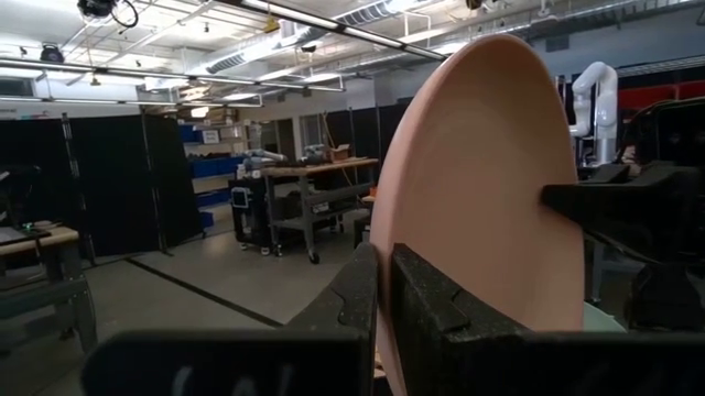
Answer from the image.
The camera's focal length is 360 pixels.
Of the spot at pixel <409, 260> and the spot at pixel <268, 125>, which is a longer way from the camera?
The spot at pixel <268, 125>
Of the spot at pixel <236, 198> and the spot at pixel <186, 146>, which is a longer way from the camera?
The spot at pixel <186, 146>
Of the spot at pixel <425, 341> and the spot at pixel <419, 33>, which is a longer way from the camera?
The spot at pixel <419, 33>
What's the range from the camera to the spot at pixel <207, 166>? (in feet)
17.1 ft
